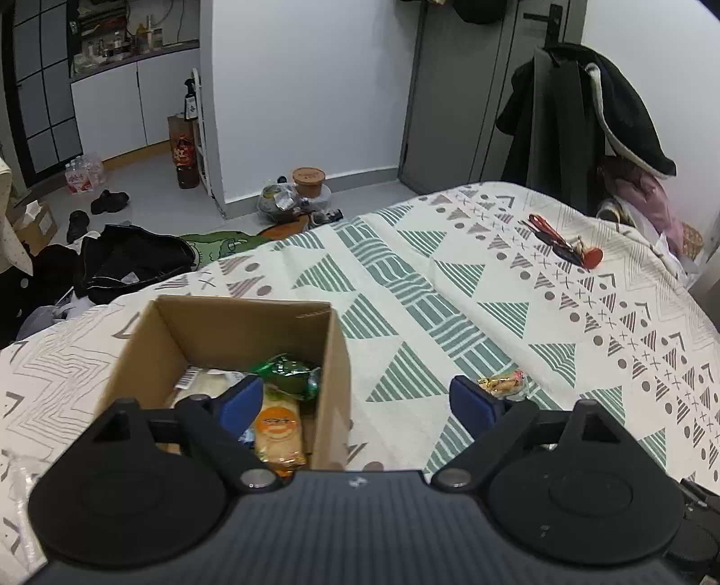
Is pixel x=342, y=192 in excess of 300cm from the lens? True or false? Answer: false
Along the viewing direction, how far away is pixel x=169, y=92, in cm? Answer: 162.3cm
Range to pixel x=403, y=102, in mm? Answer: 1357mm
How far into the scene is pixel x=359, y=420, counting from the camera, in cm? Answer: 26.2cm
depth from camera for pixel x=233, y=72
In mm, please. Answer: 908mm
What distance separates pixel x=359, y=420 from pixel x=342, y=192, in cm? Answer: 136.4cm
